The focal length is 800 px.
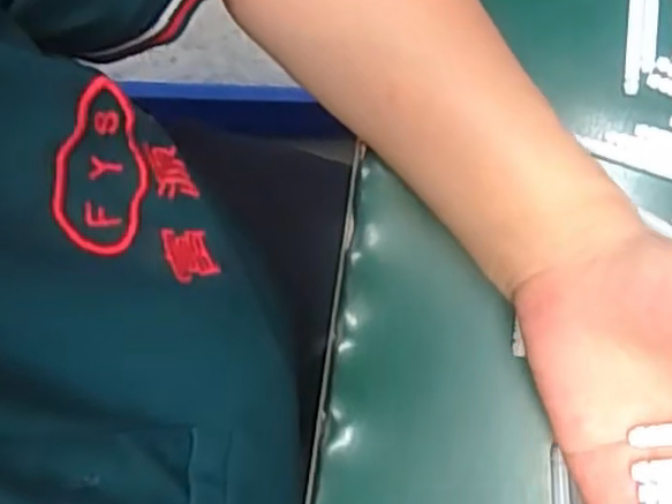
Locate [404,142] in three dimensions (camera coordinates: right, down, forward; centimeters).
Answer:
(2.5, -3.9, 28.7)

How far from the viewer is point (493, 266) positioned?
277 mm

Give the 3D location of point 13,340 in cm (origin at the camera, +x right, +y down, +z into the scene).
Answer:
(-7.5, 2.0, 22.7)

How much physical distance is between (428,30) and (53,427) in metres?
0.163

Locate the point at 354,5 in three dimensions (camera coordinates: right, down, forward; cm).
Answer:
(0.7, -8.6, 28.2)

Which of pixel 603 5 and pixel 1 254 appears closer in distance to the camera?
pixel 1 254

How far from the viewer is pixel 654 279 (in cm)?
22.7

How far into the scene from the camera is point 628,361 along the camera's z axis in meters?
0.244

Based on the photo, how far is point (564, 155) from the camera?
0.261 meters

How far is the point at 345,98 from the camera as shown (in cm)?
30.0

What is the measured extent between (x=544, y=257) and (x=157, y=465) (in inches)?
5.13

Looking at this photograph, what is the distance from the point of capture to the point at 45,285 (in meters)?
0.234

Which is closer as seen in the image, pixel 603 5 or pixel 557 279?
pixel 557 279

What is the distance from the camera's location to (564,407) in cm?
25.6

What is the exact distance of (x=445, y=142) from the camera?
10.81 inches

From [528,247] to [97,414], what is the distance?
0.133 m

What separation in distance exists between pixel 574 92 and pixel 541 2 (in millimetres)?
43

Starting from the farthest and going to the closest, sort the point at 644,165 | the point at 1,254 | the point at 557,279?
the point at 644,165
the point at 557,279
the point at 1,254

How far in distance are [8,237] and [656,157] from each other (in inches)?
8.83

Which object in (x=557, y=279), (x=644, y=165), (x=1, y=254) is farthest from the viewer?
(x=644, y=165)

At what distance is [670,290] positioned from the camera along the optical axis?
223 mm

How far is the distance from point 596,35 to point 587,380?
154 millimetres

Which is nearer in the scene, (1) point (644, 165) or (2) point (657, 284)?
(2) point (657, 284)
